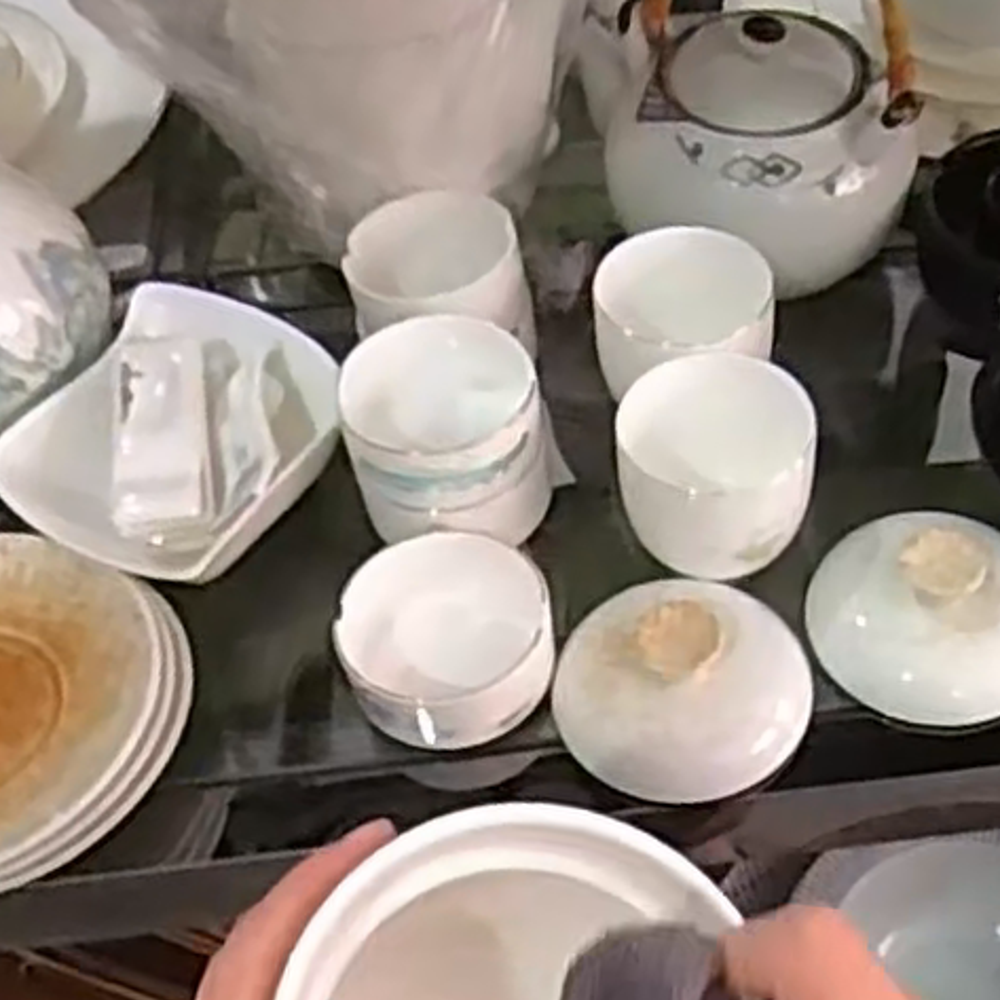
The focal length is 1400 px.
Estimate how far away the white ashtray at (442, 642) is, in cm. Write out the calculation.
Edges: (330, 637), (556, 637)
Real size ≈ 8.3 cm
Size in the image = 556 - 330 = 226 px
Depth = focal length · real size / size in the image = 1400 · 8.3 / 226 = 51.4 cm
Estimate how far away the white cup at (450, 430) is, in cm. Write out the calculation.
Edges: (450, 315), (450, 530)
Real size ≈ 8.5 cm
Size in the image = 530 - 315 = 215 px
Depth = focal length · real size / size in the image = 1400 · 8.5 / 215 = 55.3 cm
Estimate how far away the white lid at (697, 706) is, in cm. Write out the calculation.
Edges: (549, 696), (815, 694)
Real size ≈ 9.6 cm
Size in the image = √((815 - 549)² + (696 - 694)²) = 266 px
Depth = focal length · real size / size in the image = 1400 · 9.6 / 266 = 50.5 cm
